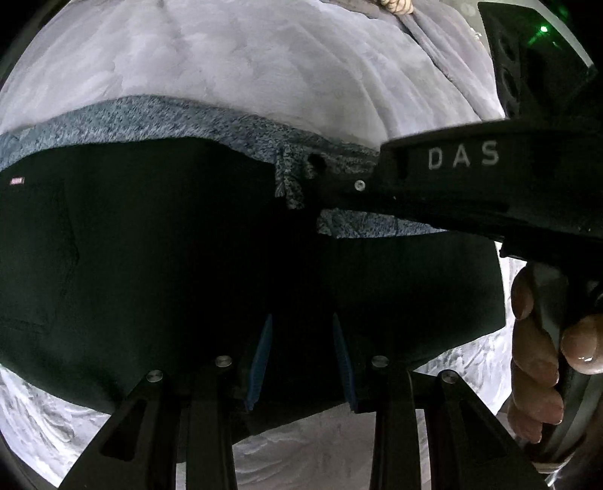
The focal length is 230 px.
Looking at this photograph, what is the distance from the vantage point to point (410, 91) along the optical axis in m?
0.216

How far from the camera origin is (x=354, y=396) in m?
0.066

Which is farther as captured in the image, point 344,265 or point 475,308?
point 475,308

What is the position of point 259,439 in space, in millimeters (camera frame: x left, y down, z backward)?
(25, 110, -106)

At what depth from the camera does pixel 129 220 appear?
3.53 inches

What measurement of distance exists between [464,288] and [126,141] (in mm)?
260

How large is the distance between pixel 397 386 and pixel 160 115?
163 millimetres

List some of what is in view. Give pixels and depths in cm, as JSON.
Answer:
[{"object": "pale fleece blanket", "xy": [263, 56], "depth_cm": 14.7}, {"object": "heathered blue-grey waistband", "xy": [150, 117], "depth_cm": 9.1}]

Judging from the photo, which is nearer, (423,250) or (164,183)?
(164,183)

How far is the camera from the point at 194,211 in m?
0.102

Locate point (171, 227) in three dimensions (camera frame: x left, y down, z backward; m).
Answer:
(0.061, -0.013, -0.097)

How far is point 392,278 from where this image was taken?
0.136 metres

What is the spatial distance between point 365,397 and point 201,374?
2.20 inches

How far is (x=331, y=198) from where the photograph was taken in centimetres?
11.7

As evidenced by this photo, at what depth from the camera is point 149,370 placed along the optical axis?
0.274ft

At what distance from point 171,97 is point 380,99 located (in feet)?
0.627

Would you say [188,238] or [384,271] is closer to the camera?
[188,238]

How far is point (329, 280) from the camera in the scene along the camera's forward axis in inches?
4.88
